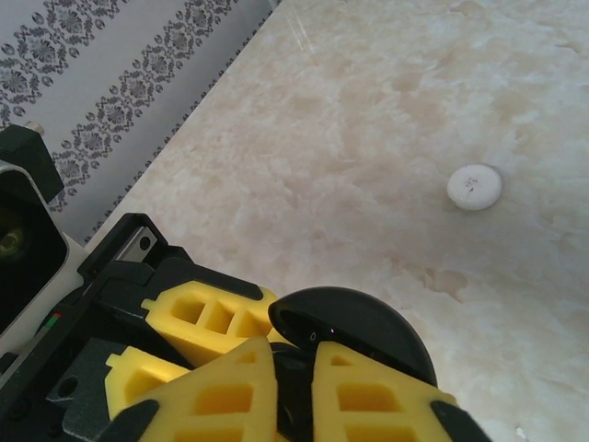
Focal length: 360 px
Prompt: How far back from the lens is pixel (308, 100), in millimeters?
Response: 541 mm

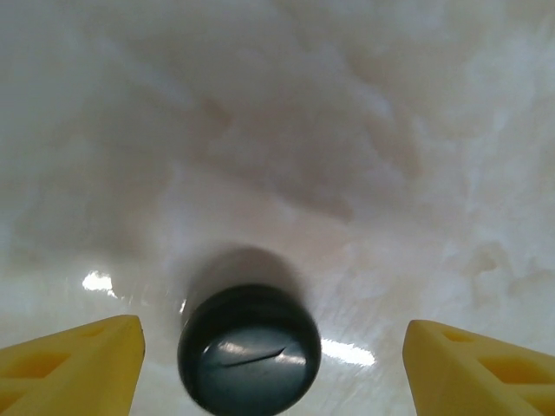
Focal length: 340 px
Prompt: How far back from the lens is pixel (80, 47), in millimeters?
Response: 99 mm

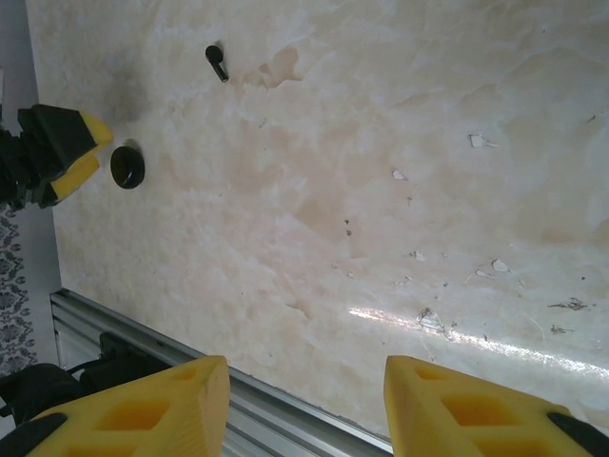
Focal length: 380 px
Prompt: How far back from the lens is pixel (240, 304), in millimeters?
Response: 361 mm

